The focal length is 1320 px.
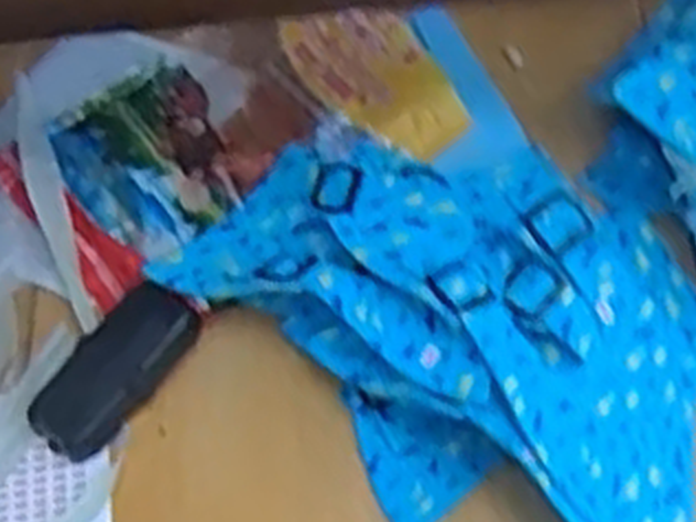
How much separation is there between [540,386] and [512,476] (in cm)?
6.2

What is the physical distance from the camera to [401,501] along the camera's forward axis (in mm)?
715

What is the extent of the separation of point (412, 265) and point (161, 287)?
0.148 metres

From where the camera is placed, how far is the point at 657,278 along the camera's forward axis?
78.7cm

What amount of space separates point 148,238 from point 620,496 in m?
0.321

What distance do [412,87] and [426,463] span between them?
0.786 feet

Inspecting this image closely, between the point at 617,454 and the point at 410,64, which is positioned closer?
the point at 617,454

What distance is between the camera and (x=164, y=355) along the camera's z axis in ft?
2.472

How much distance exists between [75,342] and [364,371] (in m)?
0.172

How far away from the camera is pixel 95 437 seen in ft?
2.436

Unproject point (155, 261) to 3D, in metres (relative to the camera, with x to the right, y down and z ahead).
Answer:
(-0.116, 0.000, 0.792)

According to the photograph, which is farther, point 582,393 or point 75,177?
point 75,177

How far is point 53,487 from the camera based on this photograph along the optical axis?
0.731 m

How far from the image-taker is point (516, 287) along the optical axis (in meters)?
0.723

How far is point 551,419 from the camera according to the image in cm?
68.6

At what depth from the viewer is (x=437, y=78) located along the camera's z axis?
2.713 feet

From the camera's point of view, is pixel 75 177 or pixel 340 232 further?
pixel 75 177

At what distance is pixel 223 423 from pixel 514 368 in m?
0.168

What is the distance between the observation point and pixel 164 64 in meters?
0.896

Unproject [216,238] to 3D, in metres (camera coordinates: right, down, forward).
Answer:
(-0.080, -0.013, 0.802)

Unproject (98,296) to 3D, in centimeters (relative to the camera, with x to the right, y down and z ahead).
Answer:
(-15.1, 2.1, 79.5)
